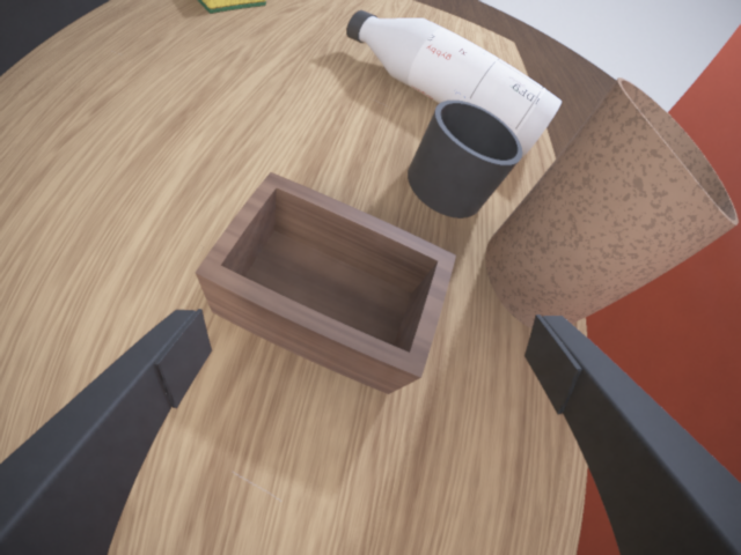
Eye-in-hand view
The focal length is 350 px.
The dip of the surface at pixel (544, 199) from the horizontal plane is 88°.
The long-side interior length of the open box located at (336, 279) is 2.8 in.
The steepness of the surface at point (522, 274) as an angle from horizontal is 88°.
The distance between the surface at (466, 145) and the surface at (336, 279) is 5.1 in.
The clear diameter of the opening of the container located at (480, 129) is 1.9 in.
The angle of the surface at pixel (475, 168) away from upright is 1°.
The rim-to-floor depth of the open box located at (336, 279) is 1.2 in.
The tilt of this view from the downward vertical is 31°.
